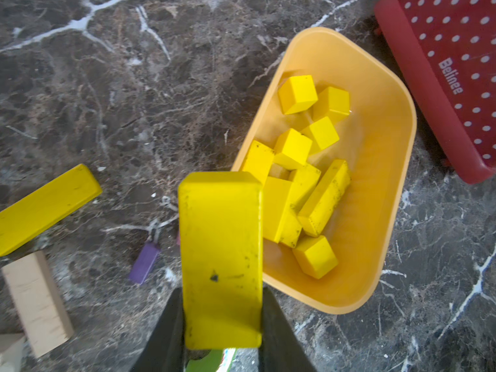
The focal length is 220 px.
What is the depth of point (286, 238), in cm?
23.6
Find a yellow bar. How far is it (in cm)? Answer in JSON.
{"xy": [18, 224], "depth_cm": 18.5}
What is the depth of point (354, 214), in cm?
24.9
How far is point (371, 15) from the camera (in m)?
0.342
